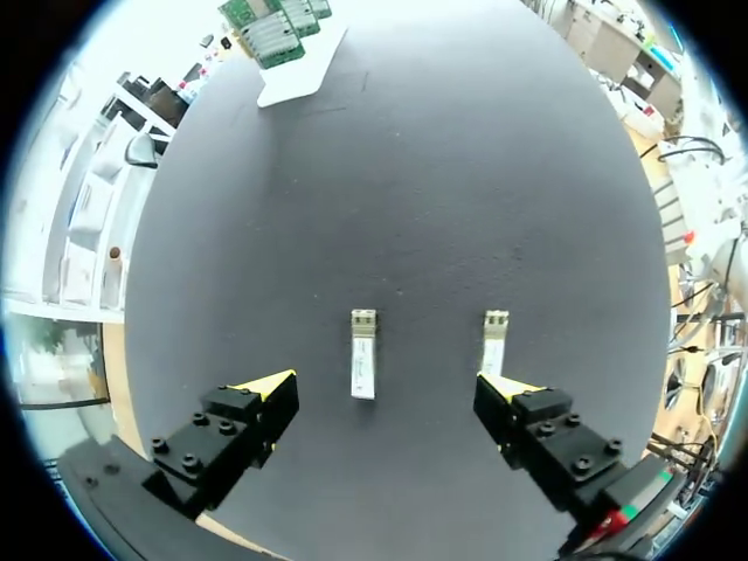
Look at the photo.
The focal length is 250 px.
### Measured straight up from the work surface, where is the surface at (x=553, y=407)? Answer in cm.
~7.4 cm.

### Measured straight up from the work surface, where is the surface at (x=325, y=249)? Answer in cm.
~0.0 cm.

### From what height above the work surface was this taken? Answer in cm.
~15.1 cm.

